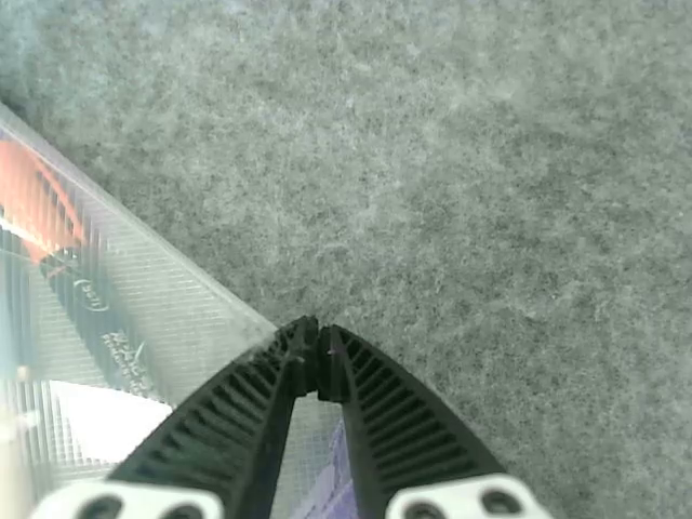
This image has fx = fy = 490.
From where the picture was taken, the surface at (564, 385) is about fifteen centimetres away.
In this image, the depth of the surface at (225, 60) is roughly sixteen centimetres.
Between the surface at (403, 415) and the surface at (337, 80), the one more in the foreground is the surface at (403, 415).
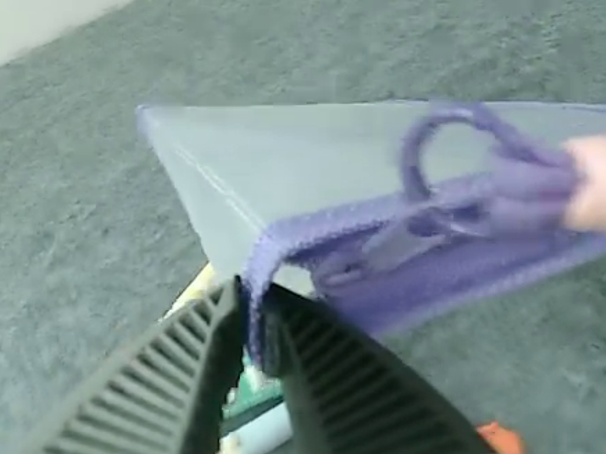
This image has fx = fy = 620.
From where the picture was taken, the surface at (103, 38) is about forty-three centimetres away.
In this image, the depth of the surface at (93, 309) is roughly twenty-nine centimetres.
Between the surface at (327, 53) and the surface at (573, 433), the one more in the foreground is the surface at (573, 433).
